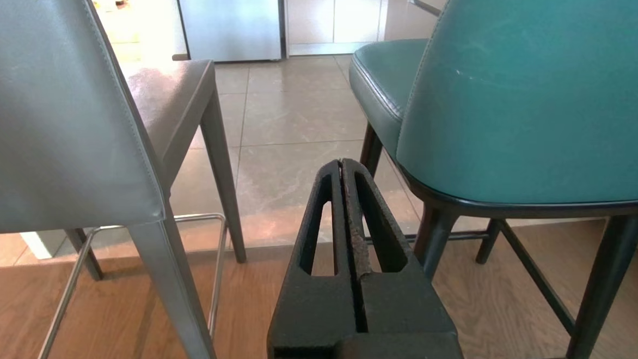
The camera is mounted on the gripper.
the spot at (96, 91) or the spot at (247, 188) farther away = spot at (247, 188)
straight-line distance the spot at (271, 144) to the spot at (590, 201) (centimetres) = 124.4
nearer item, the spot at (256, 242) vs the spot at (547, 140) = spot at (547, 140)
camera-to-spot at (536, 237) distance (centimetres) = 105.2
